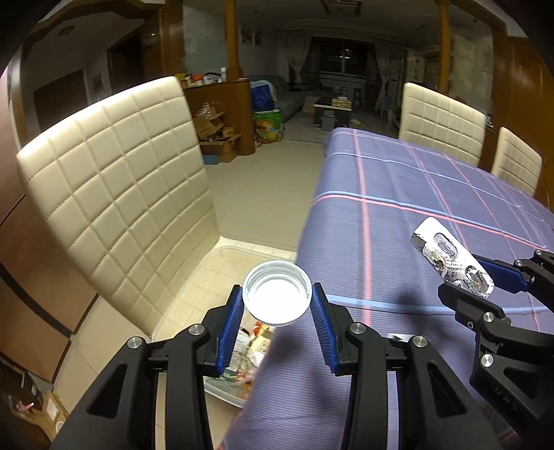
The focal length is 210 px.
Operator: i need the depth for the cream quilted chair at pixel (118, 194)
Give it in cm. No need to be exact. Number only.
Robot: 30
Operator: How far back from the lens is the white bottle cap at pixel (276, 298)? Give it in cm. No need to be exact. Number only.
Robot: 12
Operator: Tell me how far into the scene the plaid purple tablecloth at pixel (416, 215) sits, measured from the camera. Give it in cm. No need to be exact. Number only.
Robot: 26
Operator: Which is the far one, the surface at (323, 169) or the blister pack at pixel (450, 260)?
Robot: surface at (323, 169)
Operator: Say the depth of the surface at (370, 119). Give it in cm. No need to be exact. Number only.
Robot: 372
